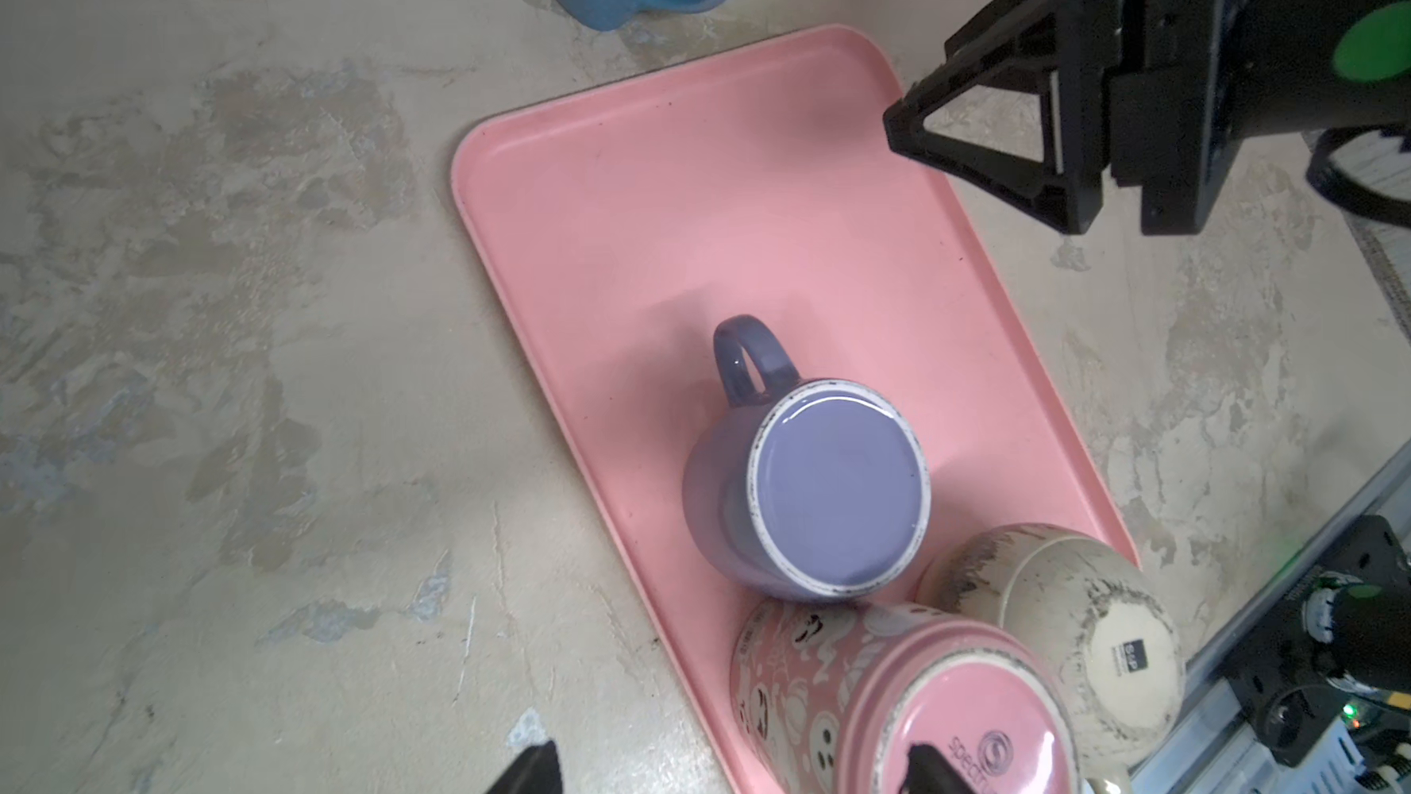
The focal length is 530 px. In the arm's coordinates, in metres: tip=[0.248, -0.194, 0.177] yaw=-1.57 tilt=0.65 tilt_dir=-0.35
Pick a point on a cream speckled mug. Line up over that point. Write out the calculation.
Cream speckled mug: at (1097, 610)
Spot straight below the gripper: (639, 588)
Error right in the picture ≈ 0.172 m
Error up in the picture ≈ -0.005 m
Picture right, in the arm's axes = (cos(yaw), sin(yaw)) = (cos(-1.57), sin(-1.57)) = (0.001, -1.000)
Picture up, in the arm's axes = (-sin(yaw), cos(yaw)) = (1.000, 0.001)
Move = error right × picture right + error up × picture up = 0.172 × (0.001, -1.000) + (-0.005) × (1.000, 0.001) = (-0.005, -0.172) m
Target = tip + move = (0.248, -0.194) + (-0.005, -0.172) = (0.243, -0.366) m
Distance to move = √((-0.005)² + (-0.172)²) = 0.172 m
Lined up already (within 0.02 m)? 0.172 ≥ 0.02, so no
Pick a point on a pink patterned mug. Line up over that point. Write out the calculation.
Pink patterned mug: at (973, 751)
Spot straight below the gripper: (639, 588)
Error right in the picture ≈ 0.090 m
Error up in the picture ≈ -0.034 m
Picture right, in the arm's axes = (cos(yaw), sin(yaw)) = (cos(-1.57), sin(-1.57)) = (0.001, -1.000)
Picture up, in the arm's axes = (-sin(yaw), cos(yaw)) = (1.000, 0.001)
Move = error right × picture right + error up × picture up = 0.090 × (0.001, -1.000) + (-0.034) × (1.000, 0.001) = (-0.034, -0.090) m
Target = tip + move = (0.248, -0.194) + (-0.034, -0.090) = (0.214, -0.284) m
Distance to move = √((-0.034)² + (-0.090)²) = 0.096 m
Lined up already (within 0.02 m)? 0.096 ≥ 0.02, so no
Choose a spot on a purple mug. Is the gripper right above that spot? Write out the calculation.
Purple mug: at (834, 487)
Spot straight below the gripper: (639, 588)
Error right in the picture ≈ 0.062 m
Error up in the picture ≈ 0.041 m
Picture right, in the arm's axes = (cos(yaw), sin(yaw)) = (cos(-1.57), sin(-1.57)) = (0.001, -1.000)
Picture up, in the arm's axes = (-sin(yaw), cos(yaw)) = (1.000, 0.001)
Move = error right × picture right + error up × picture up = 0.062 × (0.001, -1.000) + 0.041 × (1.000, 0.001) = (0.041, -0.062) m
Target = tip + move = (0.248, -0.194) + (0.041, -0.062) = (0.289, -0.256) m
Distance to move = √(0.041² + (-0.062)²) = 0.074 m
Lined up (within 0.02 m)? 0.074 ≥ 0.02, so no
